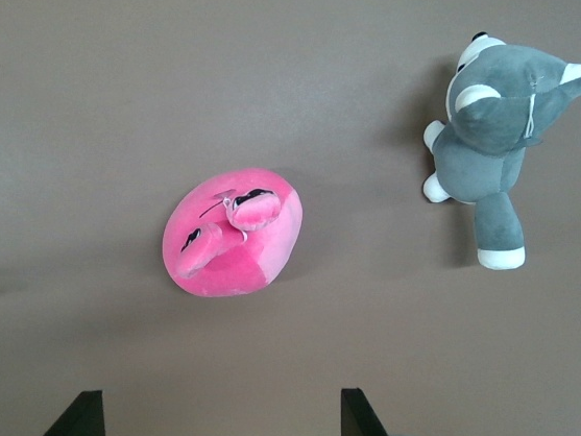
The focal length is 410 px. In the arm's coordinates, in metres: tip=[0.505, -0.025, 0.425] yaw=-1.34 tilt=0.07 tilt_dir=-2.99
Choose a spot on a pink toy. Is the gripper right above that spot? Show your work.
Pink toy: at (232, 235)
Going straight down, the gripper lands at: (238, 254)
Error right in the picture ≈ -0.007 m
Error up in the picture ≈ 0.023 m
Picture right, in the arm's axes = (cos(yaw), sin(yaw)) = (cos(-1.34), sin(-1.34)) = (0.229, -0.973)
Picture up, in the arm's axes = (-sin(yaw), cos(yaw)) = (0.973, 0.229)
Move = error right * picture right + error up * picture up = -0.007 * (0.229, -0.973) + 0.023 * (0.973, 0.229) = (0.021, 0.012) m
New position = tip + move = (0.505, -0.025) + (0.021, 0.012) = (0.526, -0.013) m
Distance to move = sqrt(0.021^2 + 0.012^2) = 0.024 m
Lined up (within 0.02 m)? 0.024 >= 0.02, so no
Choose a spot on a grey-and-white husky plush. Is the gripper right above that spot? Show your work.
Grey-and-white husky plush: at (492, 113)
Going straight down, the gripper lands at: (238, 254)
Error right in the picture ≈ 0.261 m
Error up in the picture ≈ 0.146 m
Picture right, in the arm's axes = (cos(yaw), sin(yaw)) = (cos(-1.34), sin(-1.34)) = (0.229, -0.973)
Picture up, in the arm's axes = (-sin(yaw), cos(yaw)) = (0.973, 0.229)
Move = error right * picture right + error up * picture up = 0.261 * (0.229, -0.973) + 0.146 * (0.973, 0.229) = (0.202, -0.221) m
New position = tip + move = (0.505, -0.025) + (0.202, -0.221) = (0.707, -0.246) m
Distance to move = sqrt(0.202^2 + (-0.221)^2) = 0.299 m
Lined up (within 0.02 m)? 0.299 >= 0.02, so no
